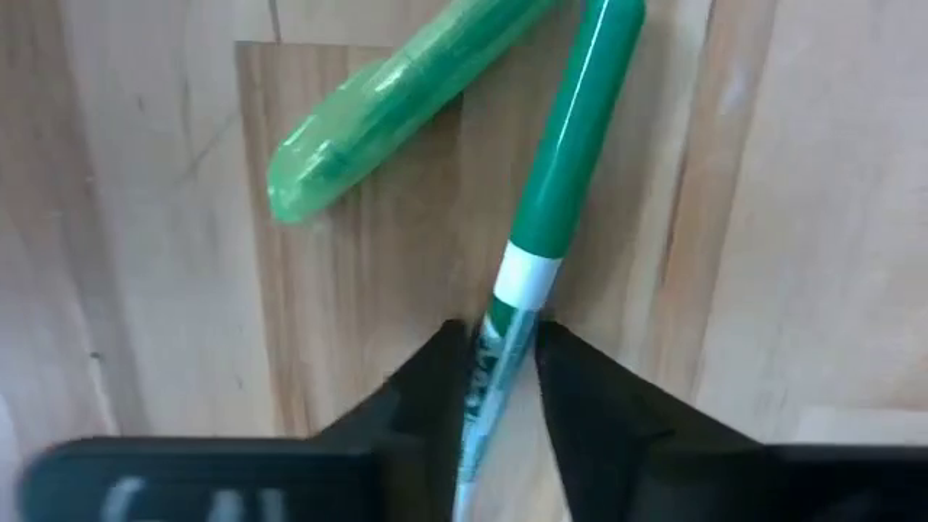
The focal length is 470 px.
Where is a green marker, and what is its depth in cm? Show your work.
Position in the image: (548, 209)
Endpoints: (508, 246), (560, 264)
Span in the image = sqrt((560 - 508)^2 + (264 - 246)^2) = 55 px
Actual span: about 1.0 cm
Depth = focal length * actual span / span in the image = 470 * 1.0 / 55 = 8.5 cm
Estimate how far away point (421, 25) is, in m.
0.075
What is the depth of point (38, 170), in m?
0.085
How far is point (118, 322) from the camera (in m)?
0.097
